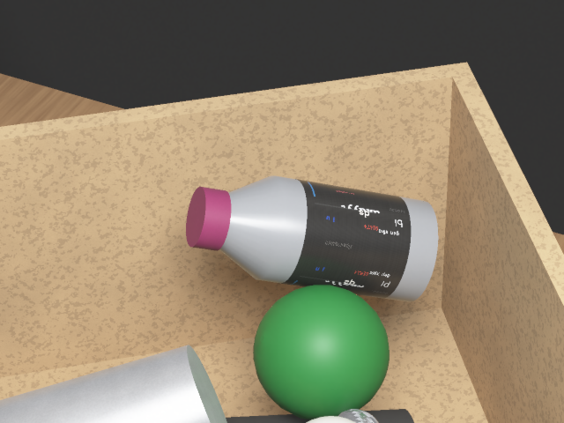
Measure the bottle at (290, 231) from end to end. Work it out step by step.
Physical size: about 12.5 cm
Edges: (187, 215), (437, 254)
Apparent size = sqrt((437 - 187)^2 + (254 - 215)^2) = 253 px
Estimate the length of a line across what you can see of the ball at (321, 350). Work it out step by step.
Physical size: about 6.5 cm
Edges: (254, 362), (387, 340)
Apparent size = sqrt((387 - 254)^2 + (362 - 340)^2) = 135 px
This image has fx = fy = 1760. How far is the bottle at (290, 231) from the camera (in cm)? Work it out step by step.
Distance from the camera = focal length * physical size / apparent size = 1760 * 12.5 / 253 = 87.0 cm
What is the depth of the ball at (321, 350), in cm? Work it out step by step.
Distance from the camera = focal length * physical size / apparent size = 1760 * 6.5 / 135 = 84.7 cm
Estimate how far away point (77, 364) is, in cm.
101.3
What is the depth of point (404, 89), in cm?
93.6
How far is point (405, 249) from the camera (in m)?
0.871
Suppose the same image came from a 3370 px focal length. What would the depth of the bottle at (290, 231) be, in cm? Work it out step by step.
Distance from the camera = focal length * physical size / apparent size = 3370 * 12.5 / 253 = 166.5 cm
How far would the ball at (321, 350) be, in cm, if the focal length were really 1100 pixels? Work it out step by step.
Distance from the camera = focal length * physical size / apparent size = 1100 * 6.5 / 135 = 53.0 cm
